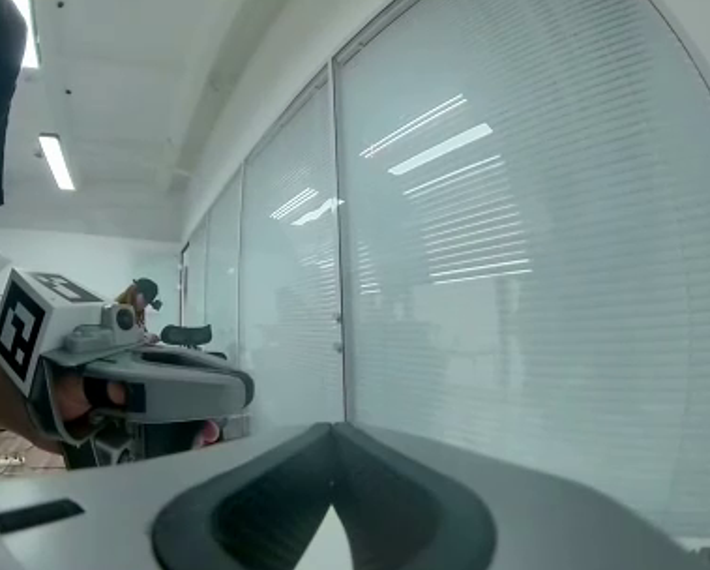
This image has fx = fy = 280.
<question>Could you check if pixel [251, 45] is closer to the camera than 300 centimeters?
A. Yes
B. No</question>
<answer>A. Yes</answer>
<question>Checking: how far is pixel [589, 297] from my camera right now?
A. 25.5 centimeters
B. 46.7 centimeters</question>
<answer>B. 46.7 centimeters</answer>
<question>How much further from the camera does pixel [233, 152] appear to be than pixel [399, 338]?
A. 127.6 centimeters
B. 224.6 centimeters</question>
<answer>A. 127.6 centimeters</answer>
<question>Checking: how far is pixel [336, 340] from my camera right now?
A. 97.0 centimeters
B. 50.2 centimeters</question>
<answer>A. 97.0 centimeters</answer>
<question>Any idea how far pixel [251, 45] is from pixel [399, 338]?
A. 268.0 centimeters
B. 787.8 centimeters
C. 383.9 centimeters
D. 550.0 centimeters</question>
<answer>A. 268.0 centimeters</answer>
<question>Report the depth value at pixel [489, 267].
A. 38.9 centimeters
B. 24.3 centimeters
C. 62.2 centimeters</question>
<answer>C. 62.2 centimeters</answer>
